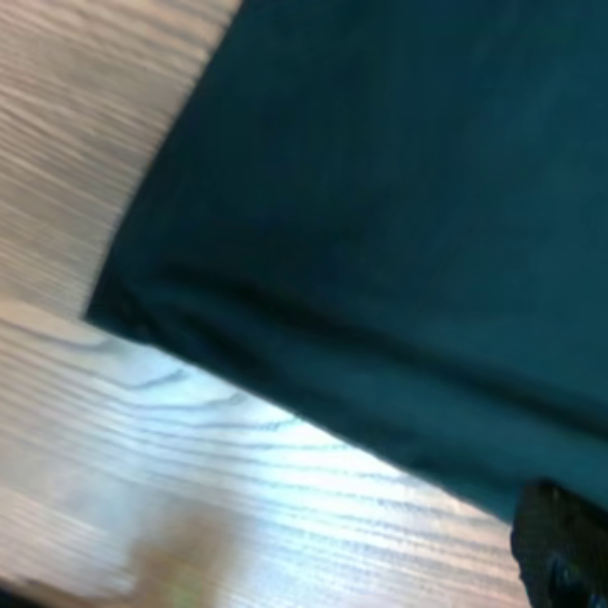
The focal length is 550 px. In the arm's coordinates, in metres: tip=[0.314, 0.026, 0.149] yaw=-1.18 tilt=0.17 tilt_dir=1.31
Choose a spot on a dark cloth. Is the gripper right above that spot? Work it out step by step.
Dark cloth: pixel (455, 237)
Spot straight below the gripper: (304, 259)
Offset right in the picture ≈ 0.063 m
Offset up in the picture ≈ 0.013 m
Picture right, in the arm's axes = (cos(yaw), sin(yaw)) = (cos(-1.18), sin(-1.18)) = (0.381, -0.925)
Picture up, in the arm's axes = (-sin(yaw), cos(yaw)) = (0.925, 0.381)
Move = offset right × picture right + offset up × picture up = 0.063 × (0.381, -0.925) + 0.013 × (0.925, 0.381) = (0.036, -0.053) m
Target = tip + move = (0.314, 0.026) + (0.036, -0.053) = (0.350, -0.027) m
Distance to move = √(0.036² + (-0.053)²) = 0.064 m
Lined up (within 0.02 m)? 0.064 ≥ 0.02, so no
